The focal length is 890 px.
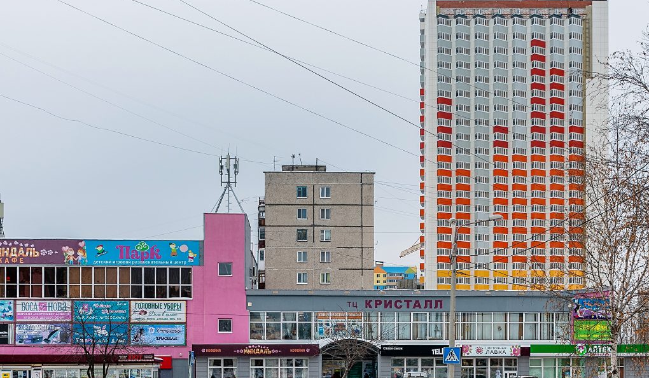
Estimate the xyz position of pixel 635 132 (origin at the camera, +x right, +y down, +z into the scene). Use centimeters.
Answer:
(515, -93, 1495)

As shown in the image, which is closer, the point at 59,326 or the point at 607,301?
the point at 607,301

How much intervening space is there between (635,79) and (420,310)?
170 feet

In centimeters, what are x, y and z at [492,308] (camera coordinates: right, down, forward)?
(1246, 888, 6625)

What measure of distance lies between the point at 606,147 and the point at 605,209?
3.57 m

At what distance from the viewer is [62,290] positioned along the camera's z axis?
211 ft

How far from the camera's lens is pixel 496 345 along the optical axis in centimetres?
6507

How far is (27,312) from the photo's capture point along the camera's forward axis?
63.8 metres

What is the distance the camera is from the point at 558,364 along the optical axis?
214 ft

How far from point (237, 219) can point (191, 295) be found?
654 centimetres

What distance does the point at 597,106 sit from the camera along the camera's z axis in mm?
18378

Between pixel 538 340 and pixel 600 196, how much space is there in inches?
1715

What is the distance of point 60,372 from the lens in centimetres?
6306

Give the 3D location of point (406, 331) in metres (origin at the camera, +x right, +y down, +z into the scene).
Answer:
(6.08, 10.50, 65.60)

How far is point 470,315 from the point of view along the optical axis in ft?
217

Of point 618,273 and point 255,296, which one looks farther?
point 255,296

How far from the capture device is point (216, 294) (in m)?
65.1

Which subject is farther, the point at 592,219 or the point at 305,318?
the point at 305,318

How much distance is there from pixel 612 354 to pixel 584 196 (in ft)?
14.9

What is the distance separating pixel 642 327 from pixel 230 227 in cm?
5112

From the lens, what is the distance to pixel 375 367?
213ft
